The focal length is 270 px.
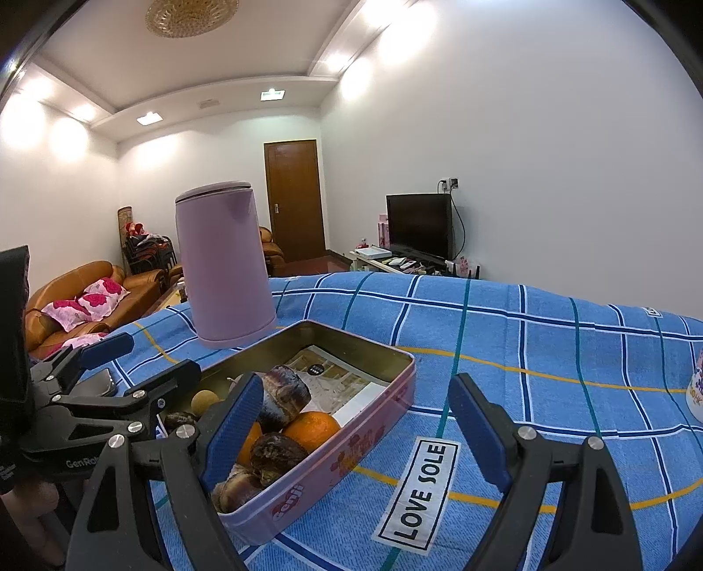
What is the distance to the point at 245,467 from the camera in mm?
143

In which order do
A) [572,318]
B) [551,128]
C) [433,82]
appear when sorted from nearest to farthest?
[572,318], [551,128], [433,82]

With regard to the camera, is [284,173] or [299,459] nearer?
[299,459]

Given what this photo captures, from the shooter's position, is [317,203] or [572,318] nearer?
[572,318]

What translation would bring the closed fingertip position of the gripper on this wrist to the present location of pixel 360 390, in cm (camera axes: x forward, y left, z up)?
(12.9, -0.5, -5.0)

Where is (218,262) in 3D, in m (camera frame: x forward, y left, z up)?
(0.321, 0.180, 0.054)

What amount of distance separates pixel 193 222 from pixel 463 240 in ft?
5.56

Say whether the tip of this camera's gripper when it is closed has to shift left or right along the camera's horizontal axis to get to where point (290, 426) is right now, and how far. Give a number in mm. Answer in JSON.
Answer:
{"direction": "left", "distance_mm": 46}

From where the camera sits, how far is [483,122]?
3.983 ft

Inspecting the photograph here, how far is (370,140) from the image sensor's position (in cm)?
247.7

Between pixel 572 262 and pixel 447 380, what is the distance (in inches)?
48.16

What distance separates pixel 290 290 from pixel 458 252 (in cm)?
154.5

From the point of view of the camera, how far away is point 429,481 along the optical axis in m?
0.15

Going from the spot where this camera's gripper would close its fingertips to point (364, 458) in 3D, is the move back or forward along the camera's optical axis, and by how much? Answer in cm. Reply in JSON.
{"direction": "forward", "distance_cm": 5.4}

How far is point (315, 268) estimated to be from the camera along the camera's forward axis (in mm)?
3818

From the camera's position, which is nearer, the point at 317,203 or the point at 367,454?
the point at 367,454

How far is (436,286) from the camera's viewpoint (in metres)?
0.36

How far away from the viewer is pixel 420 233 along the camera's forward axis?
6.195ft

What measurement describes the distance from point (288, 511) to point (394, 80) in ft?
9.01

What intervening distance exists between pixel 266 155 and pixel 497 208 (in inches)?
144.35

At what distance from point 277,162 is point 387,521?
14.804 feet

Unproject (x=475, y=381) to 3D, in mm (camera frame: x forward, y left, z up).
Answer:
(243, -120, -79)

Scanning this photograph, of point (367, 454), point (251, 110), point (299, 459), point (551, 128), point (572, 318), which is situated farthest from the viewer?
point (251, 110)

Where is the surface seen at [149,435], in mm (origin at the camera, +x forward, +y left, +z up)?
(75, 83, -54)

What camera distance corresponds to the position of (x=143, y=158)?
2.83m

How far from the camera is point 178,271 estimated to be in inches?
110.33

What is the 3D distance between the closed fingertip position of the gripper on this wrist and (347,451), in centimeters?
7.2
